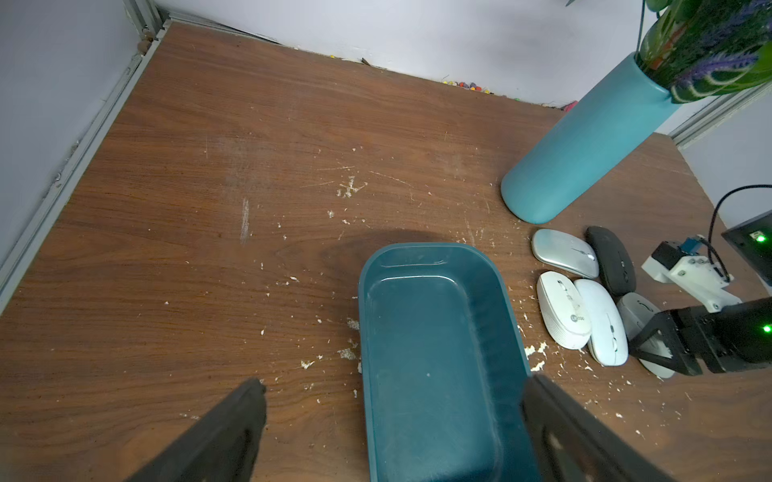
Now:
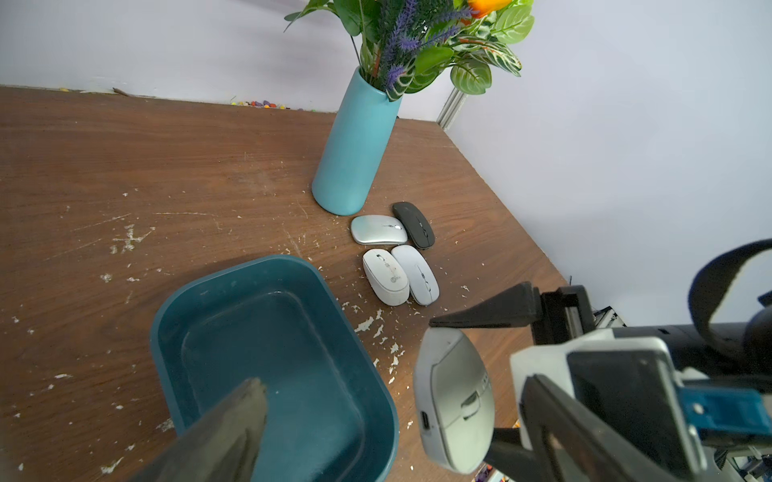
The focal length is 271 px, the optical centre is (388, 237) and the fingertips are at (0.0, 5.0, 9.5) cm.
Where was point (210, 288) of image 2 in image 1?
[403, 254]
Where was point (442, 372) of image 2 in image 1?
out of view
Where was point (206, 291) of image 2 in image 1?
[399, 255]
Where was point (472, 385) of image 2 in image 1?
out of view
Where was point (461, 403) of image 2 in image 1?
out of view
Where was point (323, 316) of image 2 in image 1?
[490, 325]
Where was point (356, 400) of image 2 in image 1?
[500, 429]
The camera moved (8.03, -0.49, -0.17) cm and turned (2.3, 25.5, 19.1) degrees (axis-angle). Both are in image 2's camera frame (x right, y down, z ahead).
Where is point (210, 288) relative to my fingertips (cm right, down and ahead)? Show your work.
Same point in image 1: (403, 254)
Lens distortion: small
Without the rotation = (403, 254) rotated by (-2.3, -25.5, -19.1) degrees = (286, 282)
Parallax in x = 286 - 210 = 76 px
Pixels from centre = 286 - 388 = -102 px
Depth = (focal length × move right - pixels from centre × move ahead) / parallax = (271 × 8.03 - (-102) × (-0.17)) / 76 = (2176.13 - 17.34) / 76 = 2158.79 / 76 = 28.4 cm
Right of the camera ≈ -18.7 cm
Down from the camera ≈ 5.0 cm
Offset = (right, down, depth) - fingertips = (-18.7, 5.0, 28.4) - (0.0, 5.0, 9.5) = (-18.7, 0.0, 18.9) cm
Is that point where the fingertips would close? no
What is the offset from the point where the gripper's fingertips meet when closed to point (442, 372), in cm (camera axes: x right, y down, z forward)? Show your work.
Same point in image 1: out of view, so can't triangulate
Depth by eye ≈ 14.0 cm
Right of the camera ≈ 2.8 cm
Down from the camera ≈ 6.5 cm
Offset = (right, down, depth) - fingertips = (2.8, 6.5, 14.0) - (0.0, 5.0, 9.5) = (2.8, 1.5, 4.5) cm
Is that point where the fingertips would close? no
